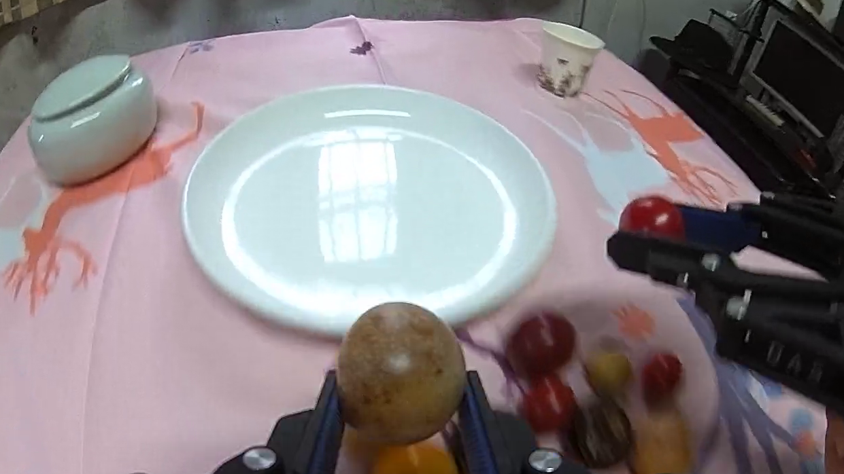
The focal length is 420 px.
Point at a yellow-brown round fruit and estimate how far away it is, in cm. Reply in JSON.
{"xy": [398, 362], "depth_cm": 10.3}
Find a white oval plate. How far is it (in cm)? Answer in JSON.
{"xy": [334, 203], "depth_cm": 29.4}
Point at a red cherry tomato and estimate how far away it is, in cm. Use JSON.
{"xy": [655, 215], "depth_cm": 14.7}
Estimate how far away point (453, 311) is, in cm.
21.2
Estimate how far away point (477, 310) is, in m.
0.211
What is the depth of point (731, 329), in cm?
9.0
